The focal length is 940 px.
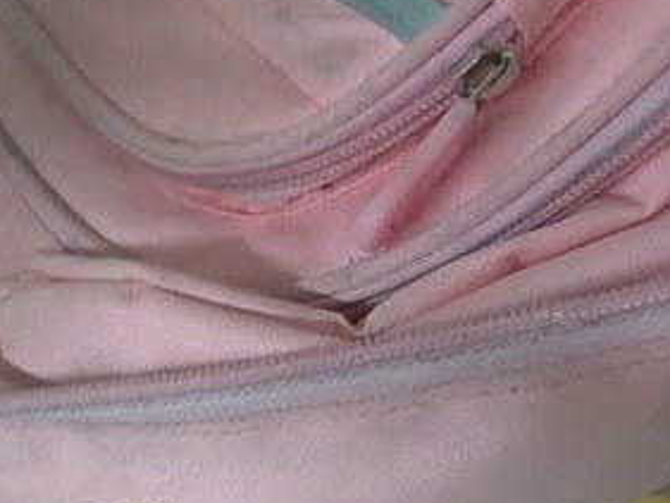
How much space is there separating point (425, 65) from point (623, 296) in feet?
0.181

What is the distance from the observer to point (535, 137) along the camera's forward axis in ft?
0.540

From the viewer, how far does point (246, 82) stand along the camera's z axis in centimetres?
18.5

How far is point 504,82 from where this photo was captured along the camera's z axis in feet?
0.539

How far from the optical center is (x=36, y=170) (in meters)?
0.225

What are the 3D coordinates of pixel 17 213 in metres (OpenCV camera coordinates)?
(-0.075, -0.009, 0.226)

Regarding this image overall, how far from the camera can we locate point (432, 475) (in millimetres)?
147

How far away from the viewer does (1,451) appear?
17.4 centimetres

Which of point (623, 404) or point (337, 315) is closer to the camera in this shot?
point (623, 404)

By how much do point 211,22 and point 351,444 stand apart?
10.0 cm

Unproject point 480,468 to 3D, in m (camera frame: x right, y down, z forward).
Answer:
(0.022, 0.033, 0.145)

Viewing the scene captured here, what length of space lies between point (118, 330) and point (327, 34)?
67mm

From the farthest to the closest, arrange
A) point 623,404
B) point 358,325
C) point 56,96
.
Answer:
point 56,96
point 358,325
point 623,404

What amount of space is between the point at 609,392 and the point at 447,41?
6.6 cm

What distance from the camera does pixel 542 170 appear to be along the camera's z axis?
0.509 ft

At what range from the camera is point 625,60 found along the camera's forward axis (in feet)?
0.517

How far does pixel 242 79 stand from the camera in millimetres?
186

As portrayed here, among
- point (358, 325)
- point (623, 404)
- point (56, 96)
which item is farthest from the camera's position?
point (56, 96)

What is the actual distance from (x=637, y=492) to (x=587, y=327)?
37 millimetres

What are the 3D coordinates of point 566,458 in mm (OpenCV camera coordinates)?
(36, 32, 145)

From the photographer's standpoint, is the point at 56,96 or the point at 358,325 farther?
the point at 56,96

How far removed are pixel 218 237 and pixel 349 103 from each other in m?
0.040
